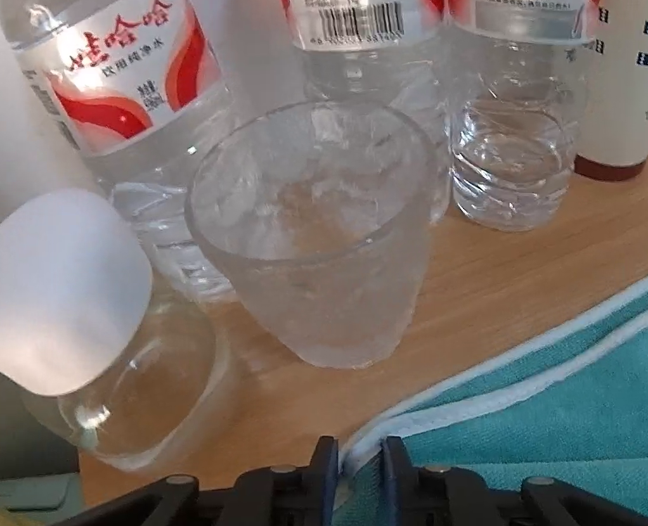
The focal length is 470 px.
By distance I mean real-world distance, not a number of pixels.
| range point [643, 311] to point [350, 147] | 145 mm |
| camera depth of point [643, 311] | 176 mm |
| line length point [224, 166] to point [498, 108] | 108 mm |
